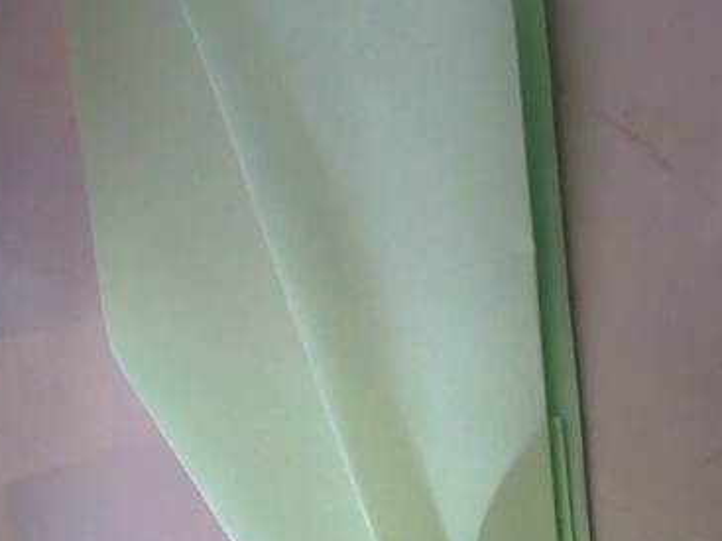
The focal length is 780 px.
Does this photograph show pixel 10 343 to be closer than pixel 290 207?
No

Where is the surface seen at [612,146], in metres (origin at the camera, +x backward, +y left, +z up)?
(-0.067, -0.022, 0.011)

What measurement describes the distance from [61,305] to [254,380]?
70 millimetres

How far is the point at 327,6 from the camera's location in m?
0.089

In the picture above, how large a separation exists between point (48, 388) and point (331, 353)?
109 mm

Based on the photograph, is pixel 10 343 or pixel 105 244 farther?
pixel 10 343

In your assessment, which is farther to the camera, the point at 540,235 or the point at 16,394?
the point at 16,394

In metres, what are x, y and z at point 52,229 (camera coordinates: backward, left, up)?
(-0.164, 0.062, 0.008)

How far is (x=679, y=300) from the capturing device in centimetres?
6.4

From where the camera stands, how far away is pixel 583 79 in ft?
0.225

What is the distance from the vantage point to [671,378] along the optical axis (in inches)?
2.58

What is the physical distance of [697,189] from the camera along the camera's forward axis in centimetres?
6.2

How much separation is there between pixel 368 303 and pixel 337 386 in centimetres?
1.4

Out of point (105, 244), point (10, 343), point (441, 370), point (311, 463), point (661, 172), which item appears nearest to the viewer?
point (661, 172)

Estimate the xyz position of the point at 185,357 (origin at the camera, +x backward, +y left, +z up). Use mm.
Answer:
(-131, 29, -15)

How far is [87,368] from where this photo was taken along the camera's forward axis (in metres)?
0.163

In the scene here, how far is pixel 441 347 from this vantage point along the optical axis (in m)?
0.084

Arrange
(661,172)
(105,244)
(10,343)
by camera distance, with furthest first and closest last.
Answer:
1. (10,343)
2. (105,244)
3. (661,172)

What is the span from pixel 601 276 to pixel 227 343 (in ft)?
0.219

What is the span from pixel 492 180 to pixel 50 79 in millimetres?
107

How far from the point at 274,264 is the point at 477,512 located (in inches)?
1.71

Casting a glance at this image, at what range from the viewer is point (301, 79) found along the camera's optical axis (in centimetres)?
9.5

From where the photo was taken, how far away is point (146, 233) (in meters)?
0.134
